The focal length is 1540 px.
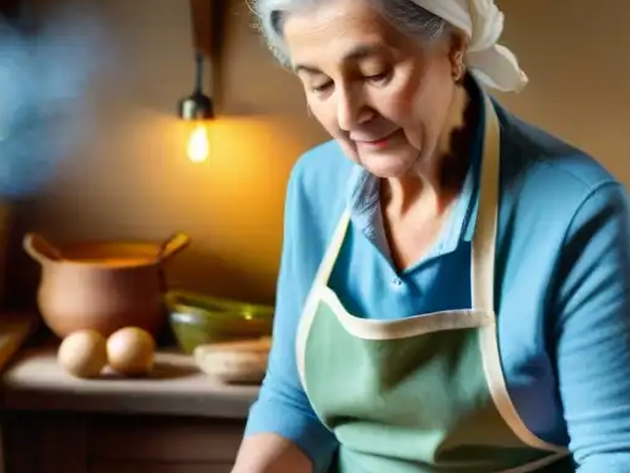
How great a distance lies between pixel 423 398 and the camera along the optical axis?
1726mm

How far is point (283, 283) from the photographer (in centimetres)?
185

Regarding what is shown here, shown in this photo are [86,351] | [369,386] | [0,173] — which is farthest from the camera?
[0,173]

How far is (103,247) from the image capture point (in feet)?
9.70

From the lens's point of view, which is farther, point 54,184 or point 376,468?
point 54,184

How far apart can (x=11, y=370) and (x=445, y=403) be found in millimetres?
1117

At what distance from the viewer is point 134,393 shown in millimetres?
2523

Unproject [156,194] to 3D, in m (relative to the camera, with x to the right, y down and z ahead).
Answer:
(-0.31, -0.08, 3.05)

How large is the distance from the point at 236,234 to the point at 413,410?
135 cm

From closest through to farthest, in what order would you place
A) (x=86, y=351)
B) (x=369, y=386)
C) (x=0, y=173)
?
(x=369, y=386)
(x=86, y=351)
(x=0, y=173)

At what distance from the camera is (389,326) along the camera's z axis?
1724mm

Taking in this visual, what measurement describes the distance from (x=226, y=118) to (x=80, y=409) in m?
0.74

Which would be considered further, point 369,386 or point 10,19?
point 10,19

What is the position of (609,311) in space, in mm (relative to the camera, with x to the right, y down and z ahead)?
(303, 77, 1590)

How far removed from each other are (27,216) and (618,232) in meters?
1.70

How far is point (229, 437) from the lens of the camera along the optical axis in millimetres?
2561

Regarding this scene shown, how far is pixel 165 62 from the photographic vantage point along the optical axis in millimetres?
3020

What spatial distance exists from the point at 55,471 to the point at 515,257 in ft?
3.98

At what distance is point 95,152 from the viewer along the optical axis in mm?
3039

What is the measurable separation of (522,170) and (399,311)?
8.3 inches

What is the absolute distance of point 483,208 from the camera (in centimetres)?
169

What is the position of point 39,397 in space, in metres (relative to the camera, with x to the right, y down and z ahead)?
(-0.46, 0.27, 2.55)

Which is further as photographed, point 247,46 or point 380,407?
point 247,46
